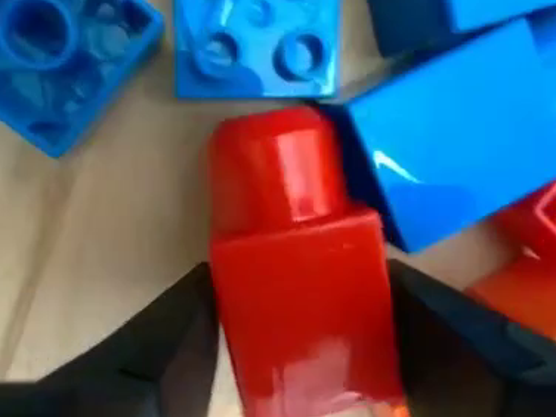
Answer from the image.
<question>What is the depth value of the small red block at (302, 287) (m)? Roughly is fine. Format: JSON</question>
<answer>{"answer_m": 0.09}</answer>
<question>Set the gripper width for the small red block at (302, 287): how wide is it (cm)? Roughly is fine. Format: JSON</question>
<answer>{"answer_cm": 3}</answer>
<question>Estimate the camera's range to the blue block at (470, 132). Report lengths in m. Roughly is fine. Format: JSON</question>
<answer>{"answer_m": 0.09}</answer>
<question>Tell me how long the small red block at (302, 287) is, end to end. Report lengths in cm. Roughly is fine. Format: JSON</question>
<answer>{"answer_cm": 6}</answer>
